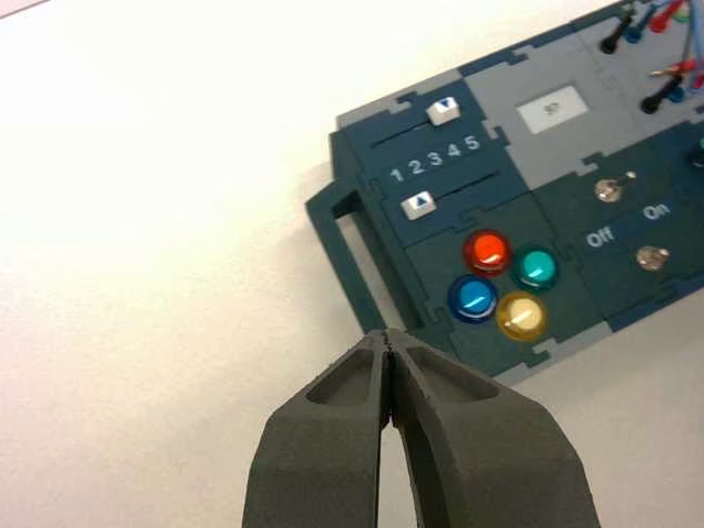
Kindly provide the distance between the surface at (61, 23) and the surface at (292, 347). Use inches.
Estimated: 15.2 inches.
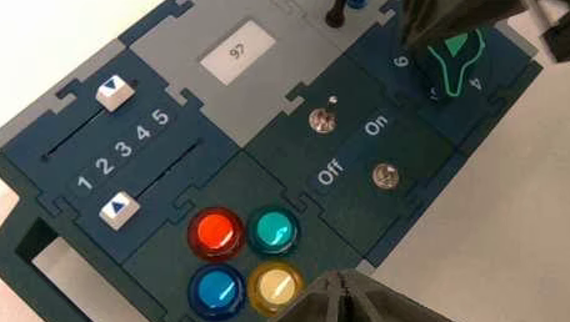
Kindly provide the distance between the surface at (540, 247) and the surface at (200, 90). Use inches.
Estimated: 11.9 inches.
